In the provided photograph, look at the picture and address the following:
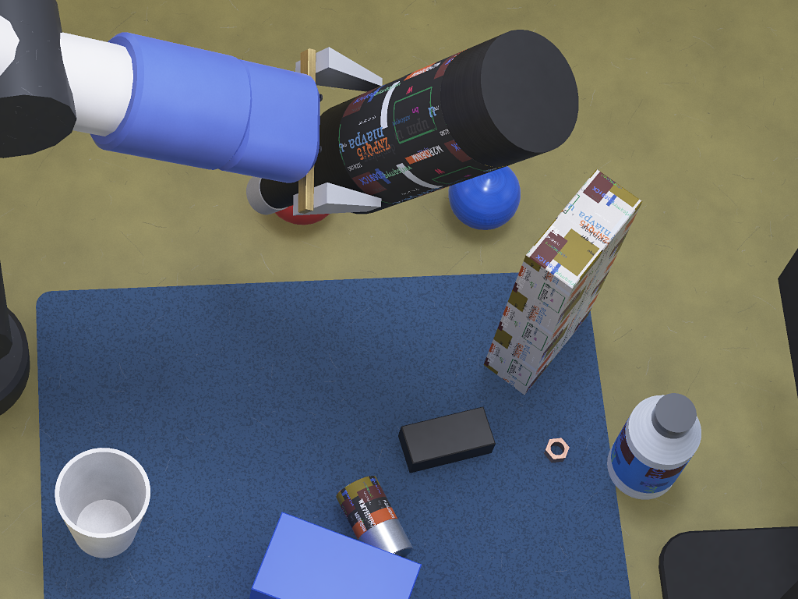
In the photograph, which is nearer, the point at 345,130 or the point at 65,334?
the point at 345,130

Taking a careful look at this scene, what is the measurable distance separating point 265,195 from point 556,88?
282 millimetres

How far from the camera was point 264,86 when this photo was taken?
131.2 centimetres

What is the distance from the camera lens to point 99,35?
1.709m

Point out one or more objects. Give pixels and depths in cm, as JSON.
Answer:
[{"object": "cup", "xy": [103, 500], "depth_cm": 154.4}, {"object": "bottle", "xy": [654, 446], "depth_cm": 151.8}]

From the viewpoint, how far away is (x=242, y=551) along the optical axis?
154.4cm

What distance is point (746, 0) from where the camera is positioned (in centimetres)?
179.3

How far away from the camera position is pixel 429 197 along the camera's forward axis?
1682 millimetres

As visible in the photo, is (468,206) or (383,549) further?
(468,206)

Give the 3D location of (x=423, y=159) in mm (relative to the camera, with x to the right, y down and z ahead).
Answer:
(15, -87, 1311)

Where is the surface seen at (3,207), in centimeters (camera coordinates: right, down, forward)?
(-30.7, -7.2, 163.8)

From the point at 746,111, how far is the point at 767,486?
0.328m

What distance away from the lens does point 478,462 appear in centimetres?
159.3

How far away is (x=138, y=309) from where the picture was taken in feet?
5.293

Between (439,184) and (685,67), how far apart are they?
1.603 ft

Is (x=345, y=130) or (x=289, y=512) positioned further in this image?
(x=289, y=512)

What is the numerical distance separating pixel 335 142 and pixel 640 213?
0.405m

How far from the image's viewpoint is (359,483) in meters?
1.540
